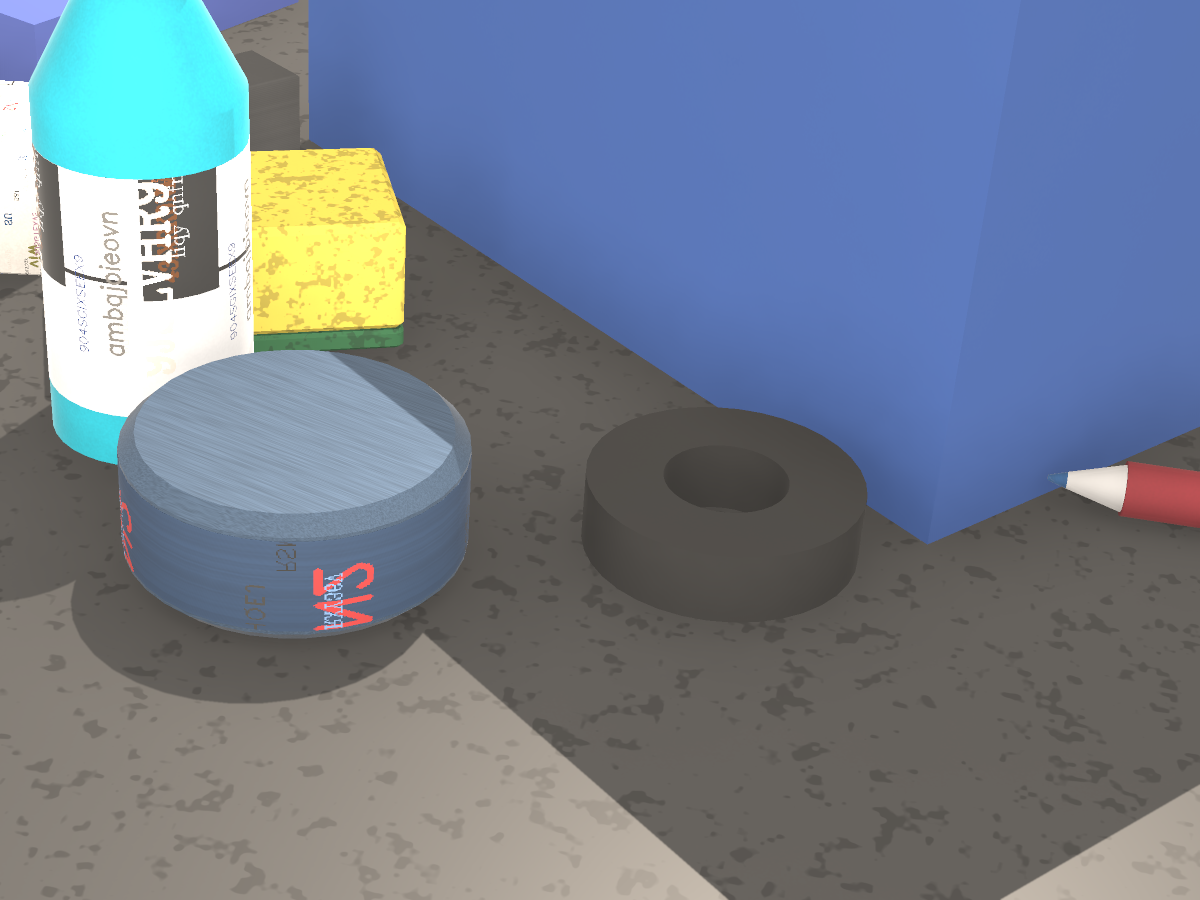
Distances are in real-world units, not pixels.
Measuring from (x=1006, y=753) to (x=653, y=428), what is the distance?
0.132m

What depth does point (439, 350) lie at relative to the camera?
0.639 m

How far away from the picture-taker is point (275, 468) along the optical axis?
0.513 m

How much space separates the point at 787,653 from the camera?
1.717 feet

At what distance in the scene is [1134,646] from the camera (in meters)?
0.535

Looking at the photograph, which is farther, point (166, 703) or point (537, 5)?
point (537, 5)

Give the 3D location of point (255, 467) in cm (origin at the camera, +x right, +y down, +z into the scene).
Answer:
(-8.1, 0.4, 51.3)

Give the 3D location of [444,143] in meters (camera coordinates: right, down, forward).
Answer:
(-0.049, -0.097, 0.695)

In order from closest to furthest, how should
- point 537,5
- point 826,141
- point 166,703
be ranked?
point 166,703 → point 826,141 → point 537,5

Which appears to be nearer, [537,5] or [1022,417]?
[1022,417]

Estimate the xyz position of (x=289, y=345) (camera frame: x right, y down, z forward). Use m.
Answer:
(-0.089, -0.030, 0.630)

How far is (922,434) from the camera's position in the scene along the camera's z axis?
55.8 cm

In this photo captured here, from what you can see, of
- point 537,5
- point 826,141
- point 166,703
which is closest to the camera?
point 166,703

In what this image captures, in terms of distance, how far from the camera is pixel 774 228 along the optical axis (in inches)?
22.85

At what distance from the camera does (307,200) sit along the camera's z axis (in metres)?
0.628

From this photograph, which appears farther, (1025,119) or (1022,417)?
(1022,417)

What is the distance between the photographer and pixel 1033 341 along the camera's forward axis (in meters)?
0.557

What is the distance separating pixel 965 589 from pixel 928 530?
2.2 cm

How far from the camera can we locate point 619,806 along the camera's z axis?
0.472 m

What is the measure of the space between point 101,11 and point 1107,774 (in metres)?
0.295

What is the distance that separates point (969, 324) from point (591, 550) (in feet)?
0.357

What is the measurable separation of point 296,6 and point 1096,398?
415mm

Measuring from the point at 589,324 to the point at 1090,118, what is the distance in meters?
0.183
